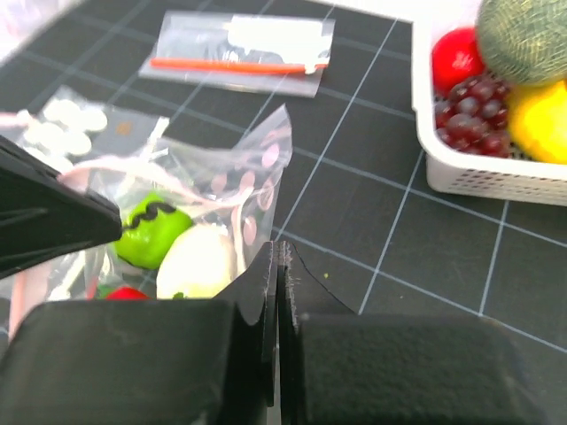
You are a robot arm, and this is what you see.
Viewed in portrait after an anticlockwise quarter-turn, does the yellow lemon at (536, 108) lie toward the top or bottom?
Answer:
Top
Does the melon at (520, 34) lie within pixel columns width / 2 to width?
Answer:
Yes
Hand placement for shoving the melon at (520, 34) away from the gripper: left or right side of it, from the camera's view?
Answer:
Left
